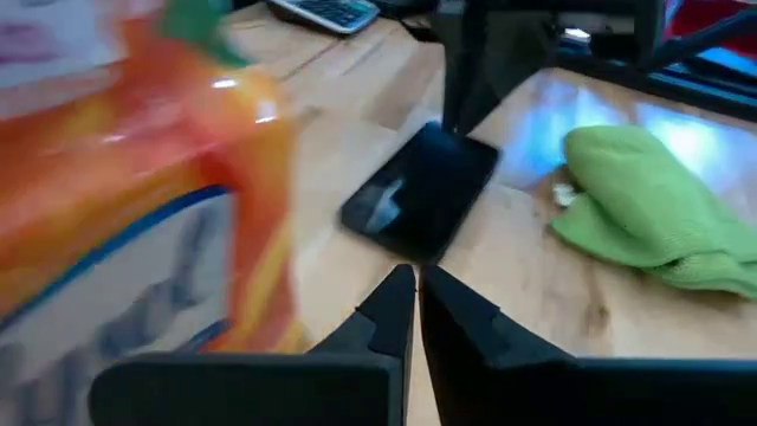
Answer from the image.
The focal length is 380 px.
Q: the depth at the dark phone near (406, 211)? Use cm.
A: 27.2
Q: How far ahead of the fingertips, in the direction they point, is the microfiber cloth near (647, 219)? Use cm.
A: 14.9
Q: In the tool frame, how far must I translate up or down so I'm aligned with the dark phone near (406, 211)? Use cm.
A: 3.3 down
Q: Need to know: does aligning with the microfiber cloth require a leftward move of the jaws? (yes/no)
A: no
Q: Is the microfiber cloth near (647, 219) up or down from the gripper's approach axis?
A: down
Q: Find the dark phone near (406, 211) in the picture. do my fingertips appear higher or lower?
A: lower
